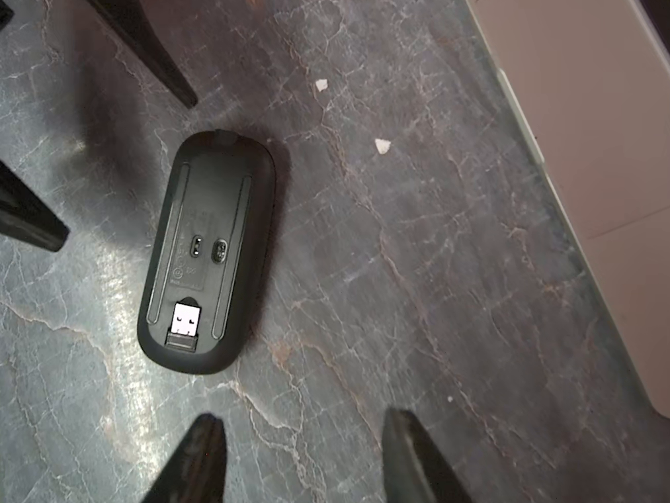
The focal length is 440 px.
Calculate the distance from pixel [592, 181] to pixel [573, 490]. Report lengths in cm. approx 14.4 centimetres
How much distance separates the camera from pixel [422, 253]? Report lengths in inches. Roughly 9.6 inches.
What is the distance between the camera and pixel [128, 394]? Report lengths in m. Estimated at 0.230 metres.
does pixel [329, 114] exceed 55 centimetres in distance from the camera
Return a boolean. false
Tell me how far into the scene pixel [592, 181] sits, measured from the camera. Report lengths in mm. I'd say 249 millimetres.
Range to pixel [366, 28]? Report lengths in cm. Looks like 25.4 centimetres.
